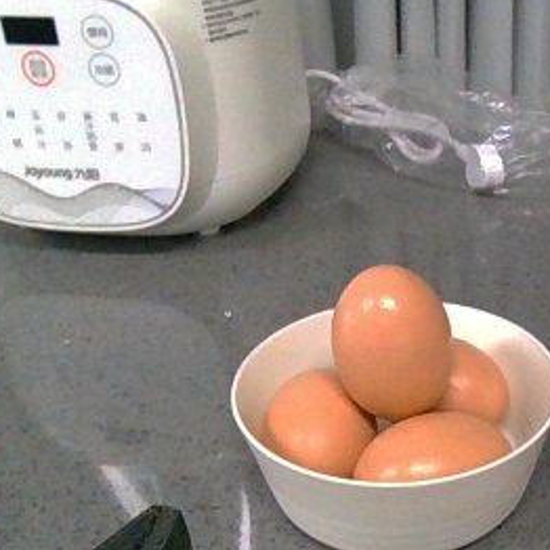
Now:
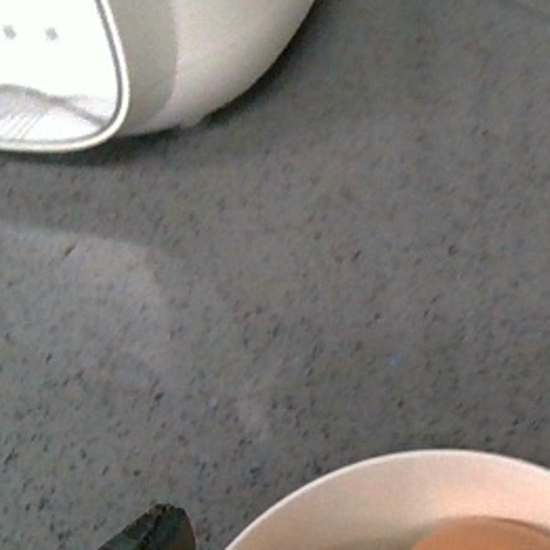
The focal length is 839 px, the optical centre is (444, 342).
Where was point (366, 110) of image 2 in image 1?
[328, 227]
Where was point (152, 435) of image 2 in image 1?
[197, 363]
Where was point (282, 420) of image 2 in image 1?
hidden
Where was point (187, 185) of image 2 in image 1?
[210, 261]
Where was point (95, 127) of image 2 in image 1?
[159, 211]
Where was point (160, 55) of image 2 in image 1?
[207, 167]
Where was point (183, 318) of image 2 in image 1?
[214, 315]
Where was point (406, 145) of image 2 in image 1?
[356, 241]
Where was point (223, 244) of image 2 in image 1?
[237, 285]
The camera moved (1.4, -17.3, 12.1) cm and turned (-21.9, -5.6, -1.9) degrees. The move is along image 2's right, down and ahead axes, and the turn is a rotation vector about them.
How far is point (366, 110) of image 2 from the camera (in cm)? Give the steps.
In image 1: (328, 227)
Lens distortion: small
Without the rotation = (328, 227) rotated by (21.9, 5.6, 1.9) degrees = (412, -137)
Shift in y = -137 - 110 = -247 px
Pixels from centre = -137 - 342 = -479 px
Depth = (focal length · move down - pixels from centre · move ahead) / shift = (839 · (-17.3) - (-479) · 12.1) / (-247) = (-14514.7 - (-5795.9)) / (-247) = -8718.8 / (-247) = 35.3 cm
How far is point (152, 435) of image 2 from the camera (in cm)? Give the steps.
In image 1: (197, 363)
Lens distortion: small
Without the rotation = (197, 363) rotated by (21.9, 5.6, 1.9) degrees = (276, 25)
Shift in y = 25 - 435 = -410 px
Pixels from centre = 25 - 342 = -317 px
Depth = (focal length · move down - pixels from centre · move ahead) / shift = (839 · (-17.3) - (-317) · 12.1) / (-410) = (-14514.7 - (-3835.7)) / (-410) = -10679 / (-410) = 26.0 cm
